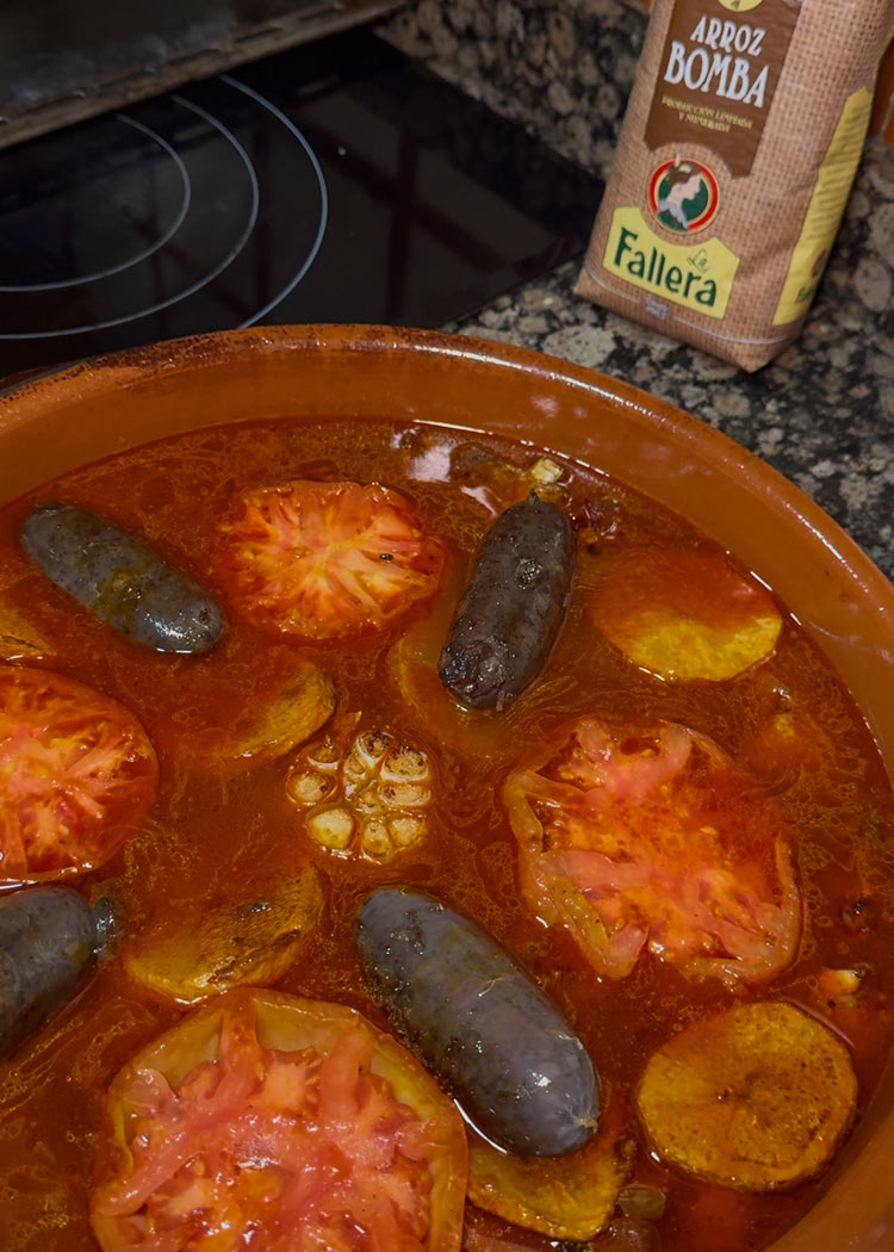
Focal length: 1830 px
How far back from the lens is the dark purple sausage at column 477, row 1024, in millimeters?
Approx. 446 mm.

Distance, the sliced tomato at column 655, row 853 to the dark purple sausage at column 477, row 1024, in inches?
Approx. 3.1 in.

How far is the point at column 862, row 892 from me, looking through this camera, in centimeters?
Approx. 50.0 cm.

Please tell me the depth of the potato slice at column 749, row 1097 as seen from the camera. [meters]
Approx. 0.457 m.

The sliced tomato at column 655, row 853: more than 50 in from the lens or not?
No.

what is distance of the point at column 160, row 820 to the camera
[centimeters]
Approx. 49.2 cm.

